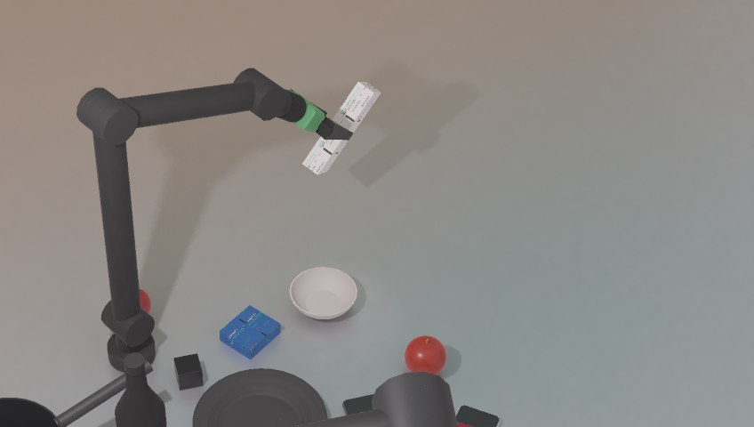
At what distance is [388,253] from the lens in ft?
8.510

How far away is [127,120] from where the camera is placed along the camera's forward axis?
2.002 m

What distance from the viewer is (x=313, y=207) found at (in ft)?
8.795

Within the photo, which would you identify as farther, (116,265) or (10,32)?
(10,32)

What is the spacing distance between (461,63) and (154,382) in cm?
111.8

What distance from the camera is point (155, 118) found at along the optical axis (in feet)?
6.726

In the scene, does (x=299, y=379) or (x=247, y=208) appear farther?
(x=247, y=208)

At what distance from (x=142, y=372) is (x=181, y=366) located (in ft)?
1.085

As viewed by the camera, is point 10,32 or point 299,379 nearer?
point 299,379

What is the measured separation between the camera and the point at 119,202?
210.3 centimetres

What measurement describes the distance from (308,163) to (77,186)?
53.3cm

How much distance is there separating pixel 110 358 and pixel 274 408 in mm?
301

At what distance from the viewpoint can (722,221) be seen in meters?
2.703

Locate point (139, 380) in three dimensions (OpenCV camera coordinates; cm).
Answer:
(-35.0, 24.5, 198.7)

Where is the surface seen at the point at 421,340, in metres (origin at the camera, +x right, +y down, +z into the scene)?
(0.078, 0.220, 2.344)

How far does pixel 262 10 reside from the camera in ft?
10.424

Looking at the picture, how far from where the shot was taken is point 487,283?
254.8cm

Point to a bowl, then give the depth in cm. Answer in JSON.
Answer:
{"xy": [323, 293], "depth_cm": 250.4}
